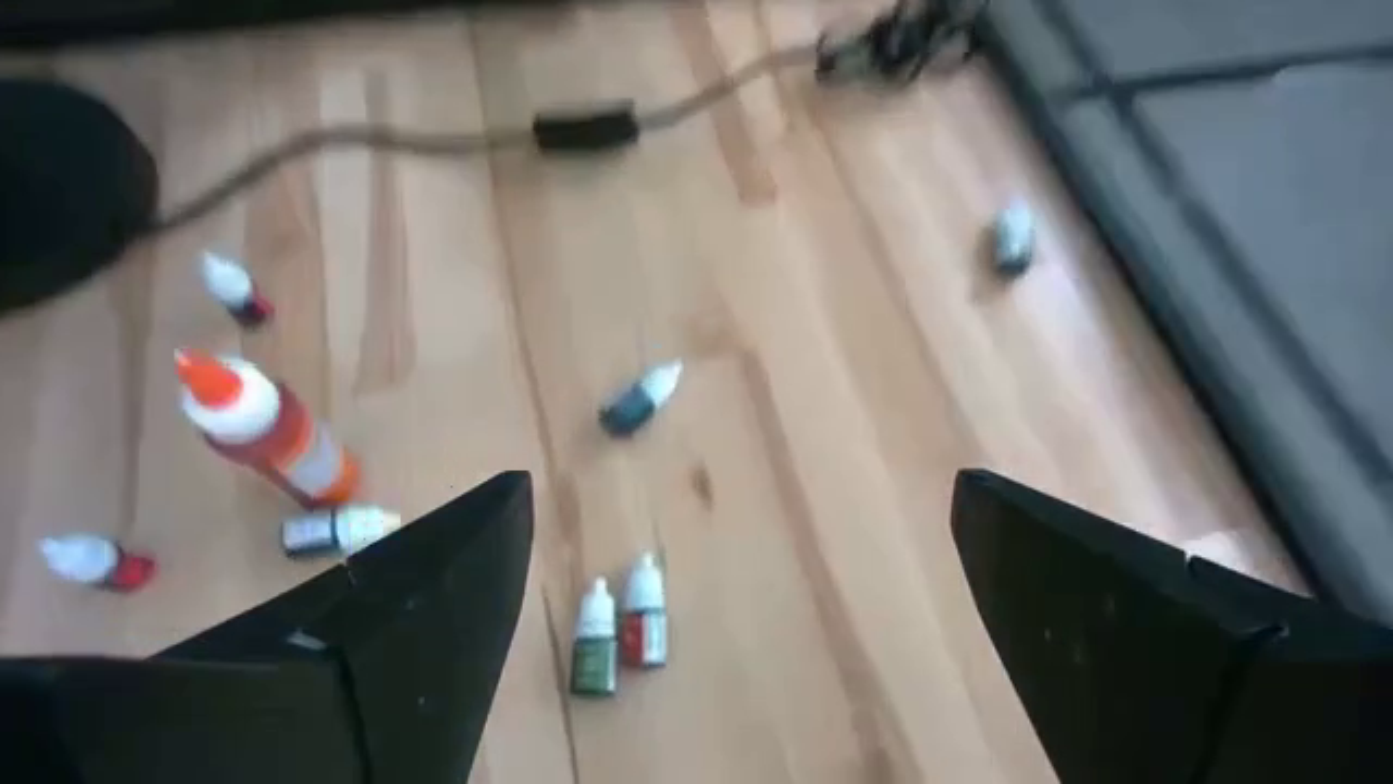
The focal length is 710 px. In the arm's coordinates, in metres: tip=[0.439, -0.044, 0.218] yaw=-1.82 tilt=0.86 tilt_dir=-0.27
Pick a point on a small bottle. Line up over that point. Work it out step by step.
Small bottle: at (593, 645)
Spot straight below the gripper: (704, 681)
Error right in the picture ~ -0.048 m
Error up in the picture ~ 0.013 m
Picture right, in the arm's axes = (cos(yaw), sin(yaw)) = (cos(-1.82), sin(-1.82)) = (-0.247, -0.969)
Picture up, in the arm's axes = (-sin(yaw), cos(yaw)) = (0.969, -0.247)
Move = error right * picture right + error up * picture up = -0.048 * (-0.247, -0.969) + 0.013 * (0.969, -0.247) = (0.024, 0.043) m
New position = tip + move = (0.439, -0.044) + (0.024, 0.043) = (0.463, -0.001) m
Length of the move = sqrt(0.024**2 + 0.043**2) = 0.049 m
Lined up already (within 0.02 m)? 0.049 >= 0.02, so no
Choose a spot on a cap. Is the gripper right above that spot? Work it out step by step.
Cap: at (210, 380)
Spot straight below the gripper: (704, 681)
Error right in the picture ~ -0.174 m
Error up in the picture ~ 0.082 m
Picture right, in the arm's axes = (cos(yaw), sin(yaw)) = (cos(-1.82), sin(-1.82)) = (-0.247, -0.969)
Picture up, in the arm's axes = (-sin(yaw), cos(yaw)) = (0.969, -0.247)
Move = error right * picture right + error up * picture up = -0.174 * (-0.247, -0.969) + 0.082 * (0.969, -0.247) = (0.122, 0.148) m
New position = tip + move = (0.439, -0.044) + (0.122, 0.148) = (0.561, 0.104) m
Length of the move = sqrt(0.122**2 + 0.148**2) = 0.192 m
Lined up (within 0.02 m)? 0.192 >= 0.02, so no
